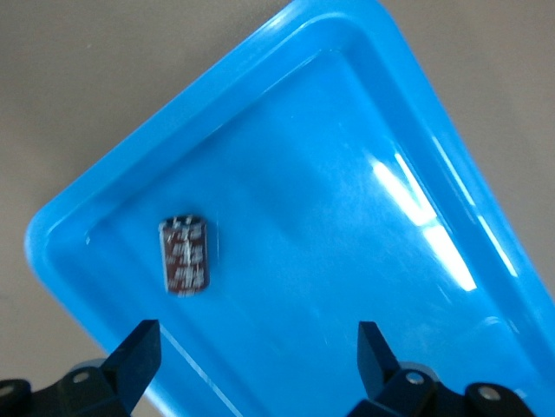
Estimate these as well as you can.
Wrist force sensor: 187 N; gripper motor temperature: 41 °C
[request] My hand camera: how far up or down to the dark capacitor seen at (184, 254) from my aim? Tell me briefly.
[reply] 3.3 cm up in the tool frame.
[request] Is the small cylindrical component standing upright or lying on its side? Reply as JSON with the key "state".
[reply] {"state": "lying on its side"}
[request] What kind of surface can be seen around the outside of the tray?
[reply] It is a plain, smooth, greyish-beige surface.
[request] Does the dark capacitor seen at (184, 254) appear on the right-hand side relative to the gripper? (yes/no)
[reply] no
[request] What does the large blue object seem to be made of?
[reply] It seems to be made of smooth, glossy plastic.
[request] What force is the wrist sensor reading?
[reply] 187 N
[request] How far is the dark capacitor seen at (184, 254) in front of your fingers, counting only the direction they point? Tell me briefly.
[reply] About 4.5 cm along the axis.
